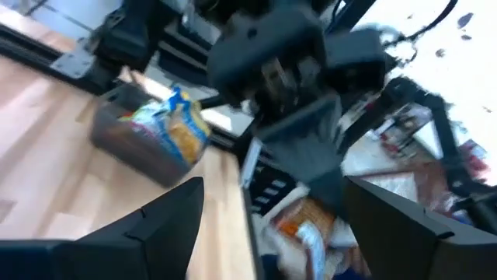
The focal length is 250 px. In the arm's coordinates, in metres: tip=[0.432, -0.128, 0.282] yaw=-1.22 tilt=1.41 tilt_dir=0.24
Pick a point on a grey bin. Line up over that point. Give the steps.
Grey bin: pixel (138, 151)
Where the gripper would land: below the image
Gap right in the image: about -0.073 m
Gap up in the image: about 0.276 m
Image right, in the arm's axes = (cos(yaw), sin(yaw)) = (cos(-1.22), sin(-1.22)) = (0.344, -0.939)
Image up, in the arm's axes = (-sin(yaw), cos(yaw)) = (0.939, 0.344)
Move = gap right * image right + gap up * image up = -0.073 * (0.344, -0.939) + 0.276 * (0.939, 0.344) = (0.234, 0.163) m
New position = tip + move = (0.432, -0.128) + (0.234, 0.163) = (0.666, 0.035) m
Length of the move = sqrt(0.234^2 + 0.163^2) = 0.285 m
Lined up already (within 0.02 m)? 0.285 >= 0.02, so no
